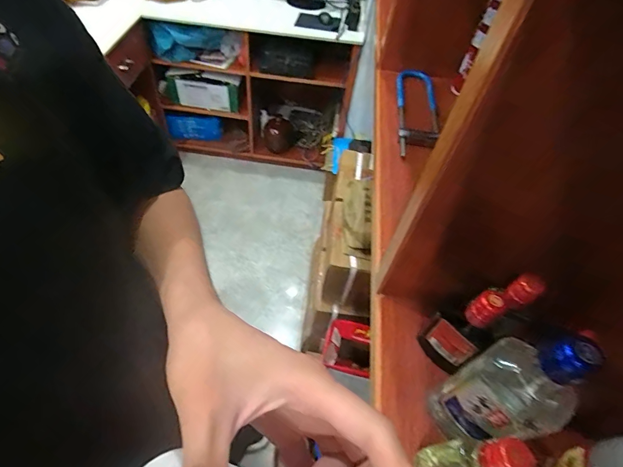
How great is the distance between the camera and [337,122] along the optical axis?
2.148 metres

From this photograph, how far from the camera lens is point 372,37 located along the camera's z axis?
4.696 ft

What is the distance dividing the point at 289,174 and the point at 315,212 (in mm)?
312

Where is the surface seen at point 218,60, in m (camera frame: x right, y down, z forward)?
(-0.454, -0.846, 1.742)

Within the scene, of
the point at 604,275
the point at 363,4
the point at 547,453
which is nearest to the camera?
the point at 604,275

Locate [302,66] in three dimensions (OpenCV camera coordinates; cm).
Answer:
(-4.5, -77.8, 167.2)

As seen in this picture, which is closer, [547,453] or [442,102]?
[547,453]

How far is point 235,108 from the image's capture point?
1.871m

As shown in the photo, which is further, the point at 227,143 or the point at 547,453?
the point at 227,143

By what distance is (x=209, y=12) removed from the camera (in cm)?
173.2

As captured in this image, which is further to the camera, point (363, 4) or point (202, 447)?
point (363, 4)

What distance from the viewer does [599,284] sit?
0.418 metres

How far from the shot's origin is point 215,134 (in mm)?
2260

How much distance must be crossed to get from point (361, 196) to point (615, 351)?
2.075 ft

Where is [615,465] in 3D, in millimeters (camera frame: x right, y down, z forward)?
(286, 218, 368)

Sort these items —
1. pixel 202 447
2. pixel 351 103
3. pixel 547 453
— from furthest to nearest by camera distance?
pixel 351 103 > pixel 547 453 > pixel 202 447

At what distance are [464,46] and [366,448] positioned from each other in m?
1.048

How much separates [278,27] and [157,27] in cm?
54.1

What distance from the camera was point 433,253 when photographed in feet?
1.594

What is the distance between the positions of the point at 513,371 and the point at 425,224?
18.9cm

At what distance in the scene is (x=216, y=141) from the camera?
2.257 m

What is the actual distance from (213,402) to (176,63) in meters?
1.939

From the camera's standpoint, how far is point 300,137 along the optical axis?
2.235m
